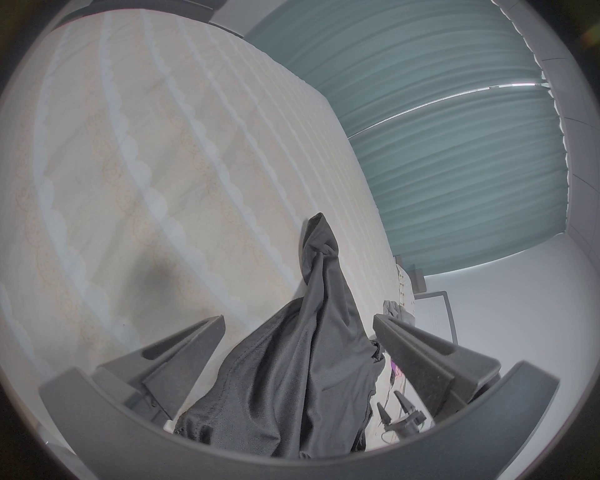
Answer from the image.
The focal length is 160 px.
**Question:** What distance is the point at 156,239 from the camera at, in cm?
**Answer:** 9.6 centimetres.

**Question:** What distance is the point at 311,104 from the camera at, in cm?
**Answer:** 52.6 centimetres.

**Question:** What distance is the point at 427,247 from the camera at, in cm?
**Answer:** 146.0 centimetres.

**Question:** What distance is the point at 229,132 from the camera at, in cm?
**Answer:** 17.2 centimetres.

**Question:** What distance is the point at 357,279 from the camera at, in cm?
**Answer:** 40.3 centimetres.

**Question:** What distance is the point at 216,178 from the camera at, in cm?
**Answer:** 14.8 centimetres.

